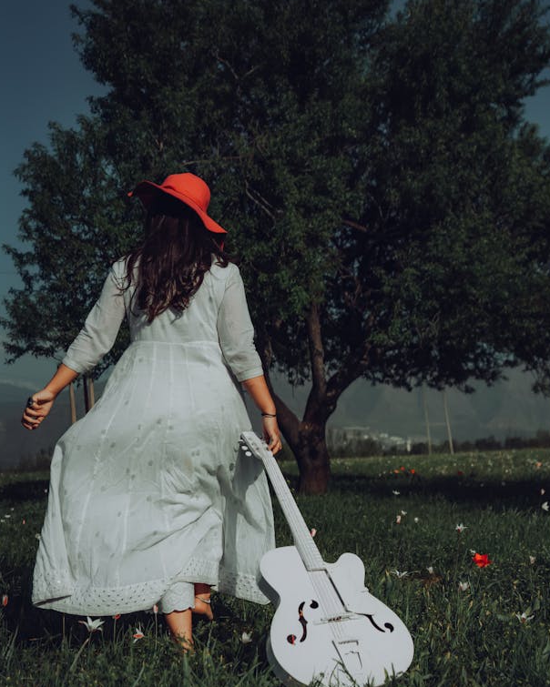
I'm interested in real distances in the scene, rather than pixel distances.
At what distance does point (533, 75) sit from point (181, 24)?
266 inches

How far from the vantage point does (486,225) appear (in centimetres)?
1118

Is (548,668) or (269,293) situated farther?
(269,293)

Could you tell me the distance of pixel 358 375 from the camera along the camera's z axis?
42.8 feet

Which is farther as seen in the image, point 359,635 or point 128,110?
point 128,110

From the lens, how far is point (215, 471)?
3615mm

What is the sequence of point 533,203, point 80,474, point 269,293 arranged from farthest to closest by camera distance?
point 533,203 > point 269,293 > point 80,474

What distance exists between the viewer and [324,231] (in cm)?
1040

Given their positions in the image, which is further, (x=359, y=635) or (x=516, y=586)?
(x=516, y=586)

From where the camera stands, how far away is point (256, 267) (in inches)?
410

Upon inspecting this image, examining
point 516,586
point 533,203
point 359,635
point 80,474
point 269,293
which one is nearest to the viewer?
point 359,635

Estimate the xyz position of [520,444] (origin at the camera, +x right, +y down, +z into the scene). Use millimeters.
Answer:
(11990, 4939, 32769)

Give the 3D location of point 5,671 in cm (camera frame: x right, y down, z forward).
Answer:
(-123, 150, 310)

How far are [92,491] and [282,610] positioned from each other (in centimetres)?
120

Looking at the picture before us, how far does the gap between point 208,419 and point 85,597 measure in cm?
103

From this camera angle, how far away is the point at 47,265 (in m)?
11.2

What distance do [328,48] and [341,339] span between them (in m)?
5.47

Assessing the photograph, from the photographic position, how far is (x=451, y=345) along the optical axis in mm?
12519

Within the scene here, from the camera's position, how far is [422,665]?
2907 millimetres

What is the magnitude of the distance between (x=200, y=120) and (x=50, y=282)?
3676 millimetres

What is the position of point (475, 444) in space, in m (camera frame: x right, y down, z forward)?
(10.42, 5.25, 34.86)

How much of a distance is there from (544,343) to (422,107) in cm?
495

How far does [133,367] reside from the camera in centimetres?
359
